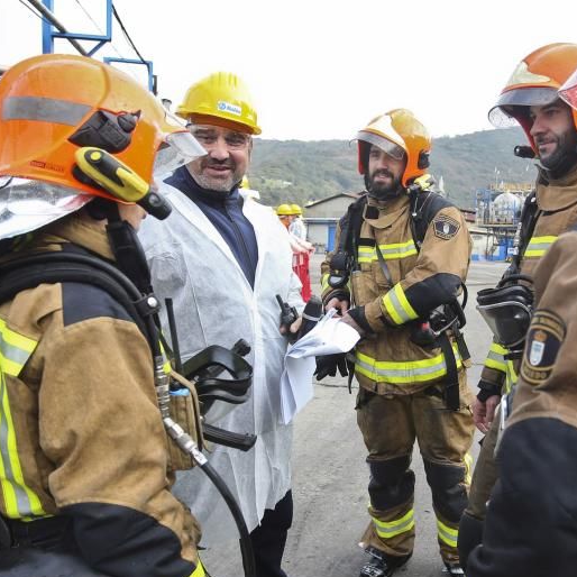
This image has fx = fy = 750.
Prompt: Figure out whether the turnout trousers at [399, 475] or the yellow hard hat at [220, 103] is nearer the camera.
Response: The yellow hard hat

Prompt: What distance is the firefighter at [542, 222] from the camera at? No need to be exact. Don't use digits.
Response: Two hundred twenty-nine centimetres

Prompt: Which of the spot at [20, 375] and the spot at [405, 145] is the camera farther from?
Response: The spot at [405, 145]

